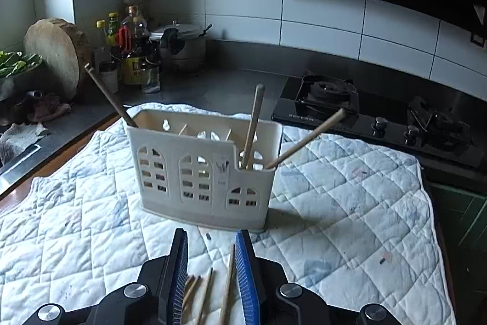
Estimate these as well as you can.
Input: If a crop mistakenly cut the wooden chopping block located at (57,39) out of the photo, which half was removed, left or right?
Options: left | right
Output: left
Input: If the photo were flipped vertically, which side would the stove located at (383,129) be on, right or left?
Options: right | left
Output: right
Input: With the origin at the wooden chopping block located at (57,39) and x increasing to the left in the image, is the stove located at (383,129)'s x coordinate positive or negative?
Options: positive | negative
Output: negative
